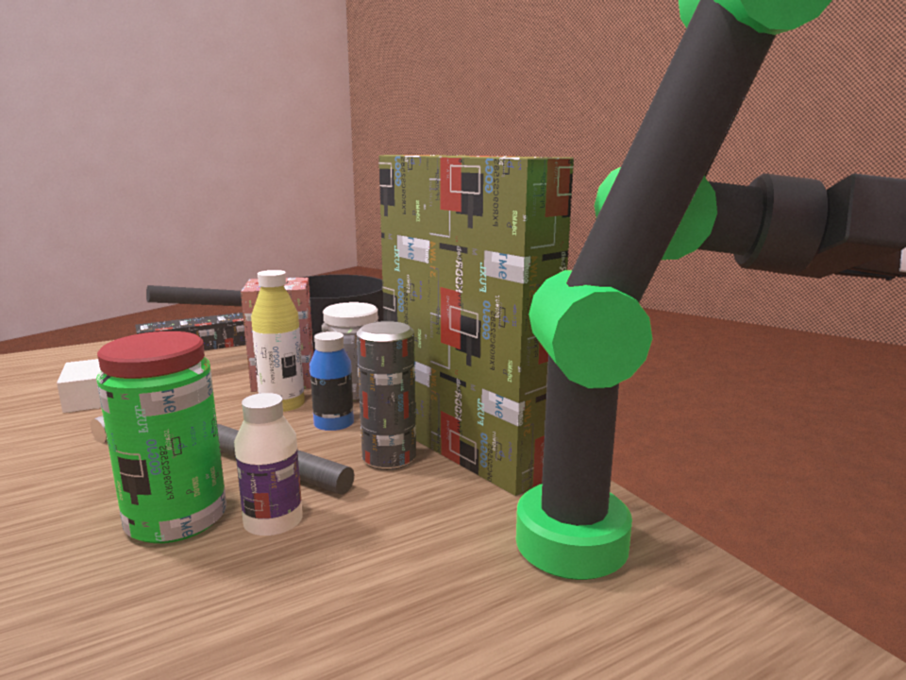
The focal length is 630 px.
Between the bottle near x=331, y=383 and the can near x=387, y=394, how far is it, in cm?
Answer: 11.6
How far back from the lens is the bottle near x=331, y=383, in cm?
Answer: 66.2
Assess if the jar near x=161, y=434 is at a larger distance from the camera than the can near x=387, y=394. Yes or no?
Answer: no
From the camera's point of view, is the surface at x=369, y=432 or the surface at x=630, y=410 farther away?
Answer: surface at x=630, y=410
